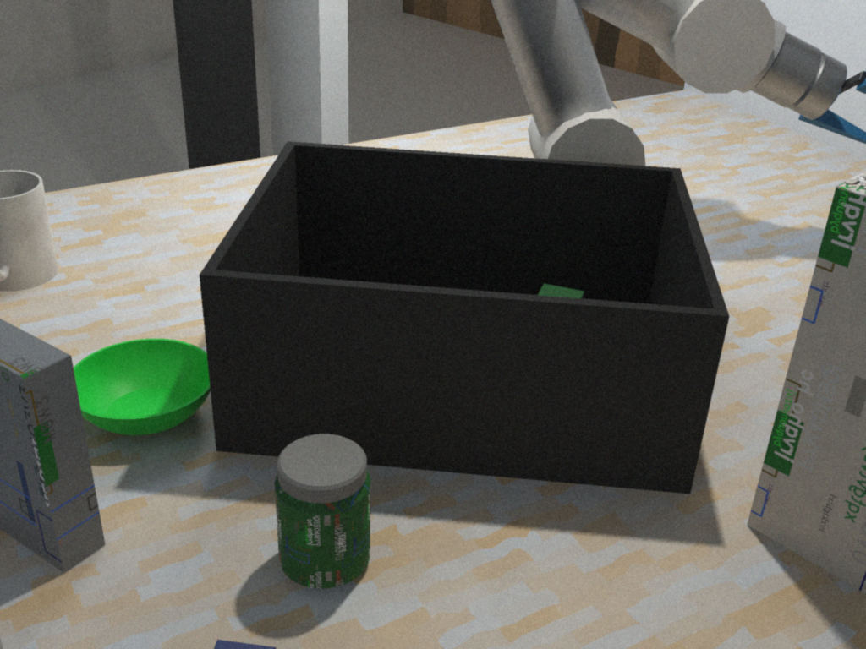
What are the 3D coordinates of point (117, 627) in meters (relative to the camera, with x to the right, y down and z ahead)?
(-0.214, 0.206, 0.663)

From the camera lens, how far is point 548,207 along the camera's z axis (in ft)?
3.287

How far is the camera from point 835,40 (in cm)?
150.8

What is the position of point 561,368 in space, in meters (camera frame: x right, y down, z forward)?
(0.099, 0.034, 0.756)

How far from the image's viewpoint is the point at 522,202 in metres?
1.002

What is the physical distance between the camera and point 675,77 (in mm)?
4241

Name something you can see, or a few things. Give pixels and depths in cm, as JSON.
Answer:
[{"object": "jar", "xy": [323, 510], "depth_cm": 65.8}]

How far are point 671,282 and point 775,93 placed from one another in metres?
0.298

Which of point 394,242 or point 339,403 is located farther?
point 394,242

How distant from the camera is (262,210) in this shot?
2.906ft

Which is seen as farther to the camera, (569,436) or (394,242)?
(394,242)

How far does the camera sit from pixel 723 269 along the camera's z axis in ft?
3.824

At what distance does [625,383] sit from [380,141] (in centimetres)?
84.5

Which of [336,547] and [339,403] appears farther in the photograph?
[339,403]

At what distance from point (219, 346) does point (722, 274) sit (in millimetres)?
641

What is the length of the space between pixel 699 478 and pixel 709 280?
17.4cm

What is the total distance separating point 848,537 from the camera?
708mm

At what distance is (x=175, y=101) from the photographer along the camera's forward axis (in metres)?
3.802
